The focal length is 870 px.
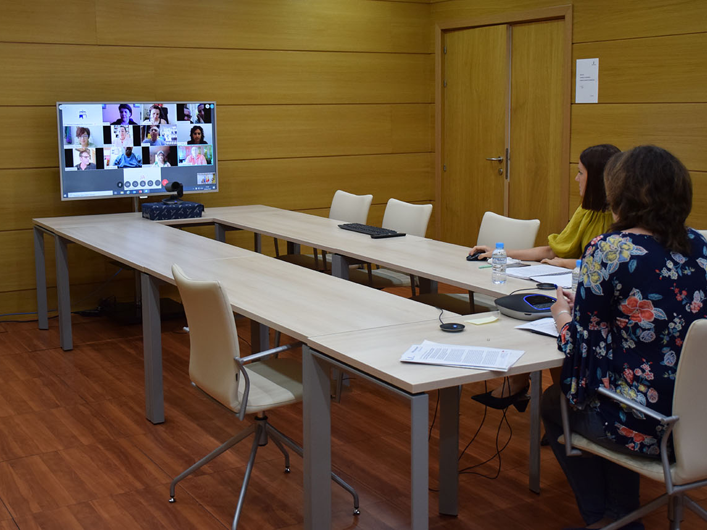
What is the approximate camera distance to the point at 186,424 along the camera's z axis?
419cm

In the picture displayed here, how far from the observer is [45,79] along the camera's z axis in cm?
613

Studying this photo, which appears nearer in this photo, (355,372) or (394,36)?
(355,372)

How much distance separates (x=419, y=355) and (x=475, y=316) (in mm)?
640

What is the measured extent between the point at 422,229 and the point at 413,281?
506 mm

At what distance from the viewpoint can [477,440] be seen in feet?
12.9

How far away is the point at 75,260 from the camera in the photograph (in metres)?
6.42

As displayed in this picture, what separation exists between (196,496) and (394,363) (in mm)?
1250

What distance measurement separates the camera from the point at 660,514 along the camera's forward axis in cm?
318

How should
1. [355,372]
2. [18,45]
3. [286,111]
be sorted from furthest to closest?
1. [286,111]
2. [18,45]
3. [355,372]

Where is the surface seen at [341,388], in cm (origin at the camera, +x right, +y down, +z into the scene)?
(-6, 63, 449)

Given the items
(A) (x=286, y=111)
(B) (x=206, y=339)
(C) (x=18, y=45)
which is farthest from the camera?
(A) (x=286, y=111)

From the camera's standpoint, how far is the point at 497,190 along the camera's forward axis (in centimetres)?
723

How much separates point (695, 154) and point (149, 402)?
3.68m

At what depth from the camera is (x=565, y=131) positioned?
21.1ft

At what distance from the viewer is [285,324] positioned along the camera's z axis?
3012 mm

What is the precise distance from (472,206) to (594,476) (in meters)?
4.86

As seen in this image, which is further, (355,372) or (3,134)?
(3,134)

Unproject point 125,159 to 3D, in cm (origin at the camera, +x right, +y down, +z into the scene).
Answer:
(-157, -73, 604)

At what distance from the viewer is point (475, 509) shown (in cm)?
325

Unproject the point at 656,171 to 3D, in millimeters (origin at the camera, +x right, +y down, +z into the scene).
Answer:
(871, -268, 2495)

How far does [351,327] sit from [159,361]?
1.51m

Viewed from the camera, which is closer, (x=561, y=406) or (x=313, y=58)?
(x=561, y=406)
